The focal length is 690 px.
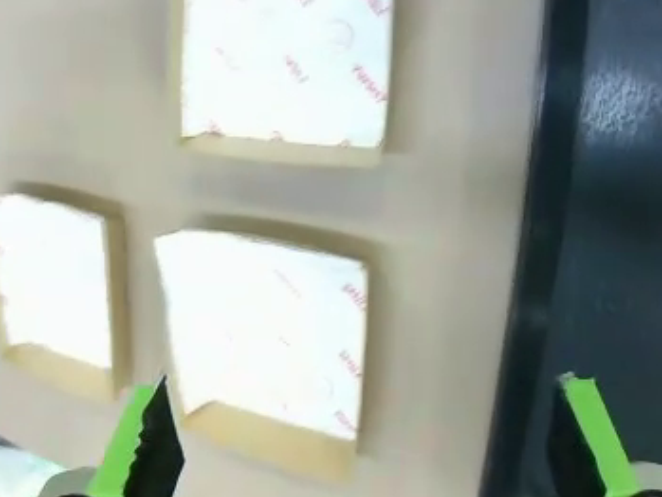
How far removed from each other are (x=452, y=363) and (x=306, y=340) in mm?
93

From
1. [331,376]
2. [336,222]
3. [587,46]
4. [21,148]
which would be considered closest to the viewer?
[587,46]

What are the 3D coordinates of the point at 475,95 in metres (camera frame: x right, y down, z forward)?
(0.074, -0.078, 0.341)

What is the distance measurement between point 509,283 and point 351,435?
0.147 metres

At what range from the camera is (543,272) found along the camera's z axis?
337 millimetres

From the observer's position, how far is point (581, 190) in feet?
1.068

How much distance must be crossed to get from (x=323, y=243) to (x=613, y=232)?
165 millimetres

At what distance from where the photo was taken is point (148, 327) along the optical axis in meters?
0.480

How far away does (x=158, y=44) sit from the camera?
1.355 ft

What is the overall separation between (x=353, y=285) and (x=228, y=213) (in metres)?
0.092

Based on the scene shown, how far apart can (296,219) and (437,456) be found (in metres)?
0.169

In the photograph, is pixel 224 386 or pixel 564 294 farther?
pixel 224 386

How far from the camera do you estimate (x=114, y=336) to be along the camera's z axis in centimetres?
48.4

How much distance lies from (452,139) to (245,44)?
0.134 meters

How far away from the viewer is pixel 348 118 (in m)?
0.373

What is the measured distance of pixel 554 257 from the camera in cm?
33.8

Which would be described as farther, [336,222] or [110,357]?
[110,357]

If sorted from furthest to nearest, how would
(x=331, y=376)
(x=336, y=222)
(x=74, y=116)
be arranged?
(x=74, y=116)
(x=331, y=376)
(x=336, y=222)

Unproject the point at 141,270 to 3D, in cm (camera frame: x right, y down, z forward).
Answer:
(-13.2, 1.6, 46.8)

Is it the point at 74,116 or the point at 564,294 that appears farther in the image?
the point at 74,116

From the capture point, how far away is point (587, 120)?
316 millimetres

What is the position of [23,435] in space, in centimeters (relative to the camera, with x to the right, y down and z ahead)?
(-29.0, 17.9, 59.1)

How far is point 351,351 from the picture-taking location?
1.352 feet
